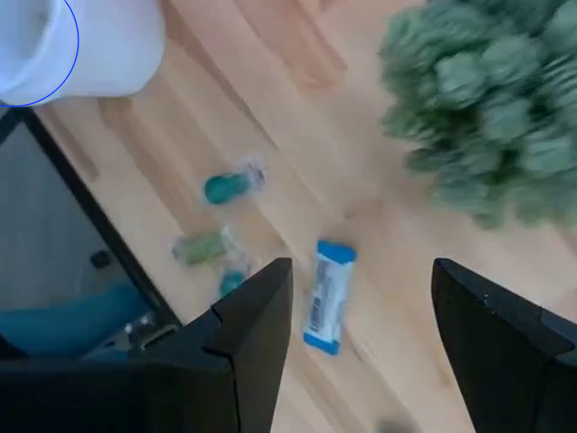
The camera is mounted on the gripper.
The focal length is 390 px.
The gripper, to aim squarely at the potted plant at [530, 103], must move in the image up.
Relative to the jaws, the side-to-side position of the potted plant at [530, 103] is 6.7 cm right.
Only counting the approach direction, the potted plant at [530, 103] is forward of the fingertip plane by 6.6 cm.
